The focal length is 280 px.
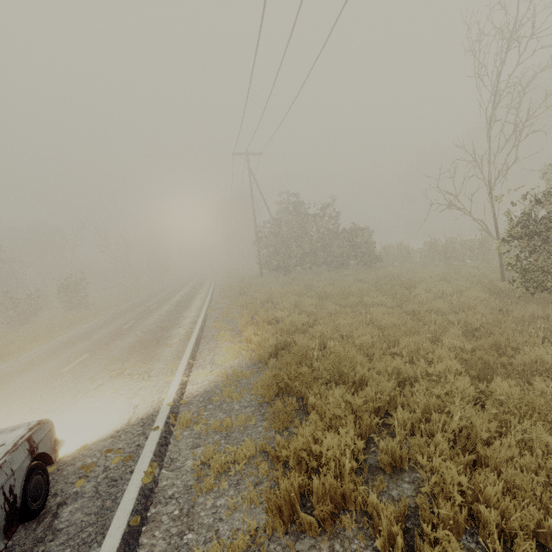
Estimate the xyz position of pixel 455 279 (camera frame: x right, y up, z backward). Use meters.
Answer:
(7.57, -0.16, -11.62)

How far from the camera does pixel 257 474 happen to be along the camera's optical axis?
3.52 m

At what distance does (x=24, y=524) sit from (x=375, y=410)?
181 inches

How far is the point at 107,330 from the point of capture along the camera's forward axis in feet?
43.3

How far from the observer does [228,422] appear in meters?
4.58

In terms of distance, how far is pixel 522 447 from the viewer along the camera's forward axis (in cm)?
315

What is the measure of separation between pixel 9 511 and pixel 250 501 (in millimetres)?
2360

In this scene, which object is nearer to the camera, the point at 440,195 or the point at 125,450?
the point at 125,450

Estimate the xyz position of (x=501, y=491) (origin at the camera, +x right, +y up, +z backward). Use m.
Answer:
(2.15, -2.05, -2.63)

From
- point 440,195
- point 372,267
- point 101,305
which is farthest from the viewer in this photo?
point 440,195

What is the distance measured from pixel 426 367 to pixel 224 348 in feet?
18.1

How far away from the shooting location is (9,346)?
14.7 m

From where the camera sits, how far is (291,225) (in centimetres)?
2219

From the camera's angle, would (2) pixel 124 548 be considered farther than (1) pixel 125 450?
No

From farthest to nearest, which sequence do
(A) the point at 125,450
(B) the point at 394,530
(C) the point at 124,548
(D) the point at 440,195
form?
(D) the point at 440,195
(A) the point at 125,450
(C) the point at 124,548
(B) the point at 394,530

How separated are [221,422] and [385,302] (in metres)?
7.46

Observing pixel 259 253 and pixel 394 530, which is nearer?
pixel 394 530

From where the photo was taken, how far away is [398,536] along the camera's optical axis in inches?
93.3

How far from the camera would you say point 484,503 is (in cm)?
260

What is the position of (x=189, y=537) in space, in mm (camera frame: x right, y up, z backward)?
(-901, -2721, -2869)

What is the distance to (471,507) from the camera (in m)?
2.68
